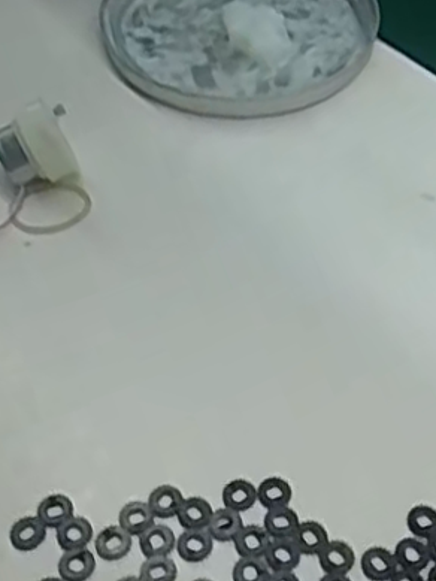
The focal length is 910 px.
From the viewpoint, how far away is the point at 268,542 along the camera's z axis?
0.918 ft

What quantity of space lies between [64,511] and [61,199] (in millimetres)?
139

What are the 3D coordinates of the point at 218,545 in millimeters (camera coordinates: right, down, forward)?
(0, 78, 279)

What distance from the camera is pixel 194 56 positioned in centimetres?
43.8

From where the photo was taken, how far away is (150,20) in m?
0.452

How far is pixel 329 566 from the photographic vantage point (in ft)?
0.901

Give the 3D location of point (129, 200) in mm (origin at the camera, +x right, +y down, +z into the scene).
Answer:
(-36, -36, 373)

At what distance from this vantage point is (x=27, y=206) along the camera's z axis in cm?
37.2

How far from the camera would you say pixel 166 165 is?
1.257 ft

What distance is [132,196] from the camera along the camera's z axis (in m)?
0.375

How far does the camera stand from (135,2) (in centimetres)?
46.1

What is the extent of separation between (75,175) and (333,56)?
14.3cm

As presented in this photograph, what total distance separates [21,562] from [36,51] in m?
0.275

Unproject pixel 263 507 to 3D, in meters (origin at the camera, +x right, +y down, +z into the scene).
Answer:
(0.015, 0.068, 0.287)

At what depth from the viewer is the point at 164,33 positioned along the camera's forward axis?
448mm
